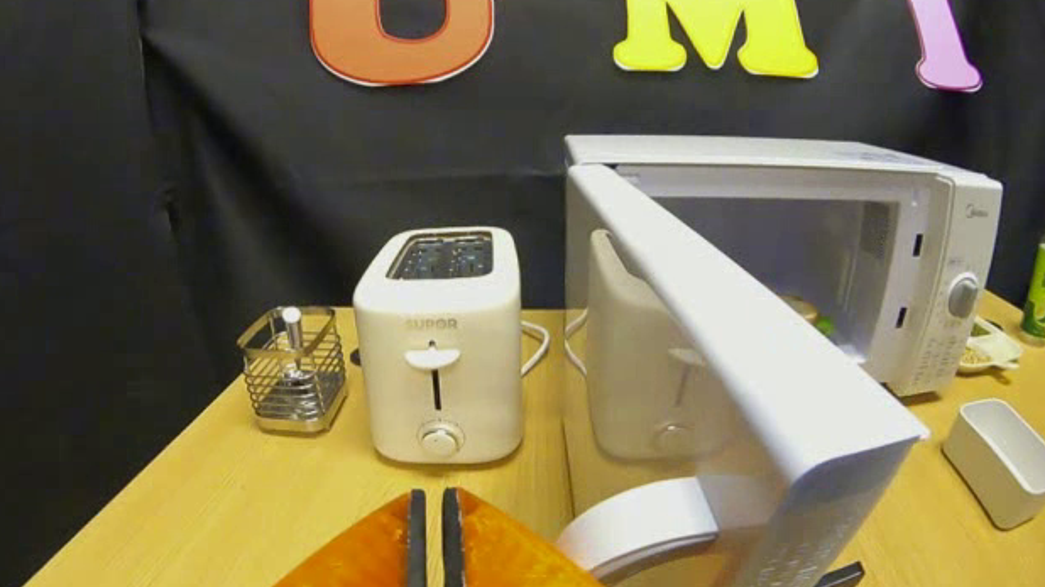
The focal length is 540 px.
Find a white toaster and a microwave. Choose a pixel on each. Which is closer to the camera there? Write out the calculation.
White toaster: pixel (440, 281), depth ≈ 39.1 cm
Microwave: pixel (853, 222), depth ≈ 43.2 cm
Compare the depths: 39.1 < 43.2
Closer to the camera: white toaster
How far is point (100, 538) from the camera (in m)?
0.292
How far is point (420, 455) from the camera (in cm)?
39.9
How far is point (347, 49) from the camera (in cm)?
71.8
